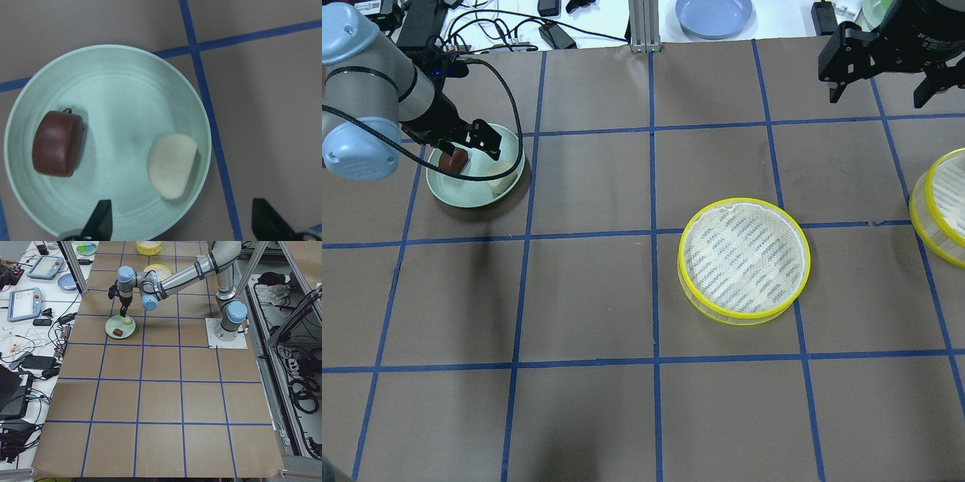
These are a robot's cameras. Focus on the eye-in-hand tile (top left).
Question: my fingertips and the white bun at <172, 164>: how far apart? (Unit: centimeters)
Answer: Around 6.0 centimeters to the white bun at <172, 164>.

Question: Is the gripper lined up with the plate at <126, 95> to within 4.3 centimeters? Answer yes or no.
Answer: No.

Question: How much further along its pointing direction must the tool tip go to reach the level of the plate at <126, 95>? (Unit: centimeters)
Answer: 9.9 centimeters ahead.

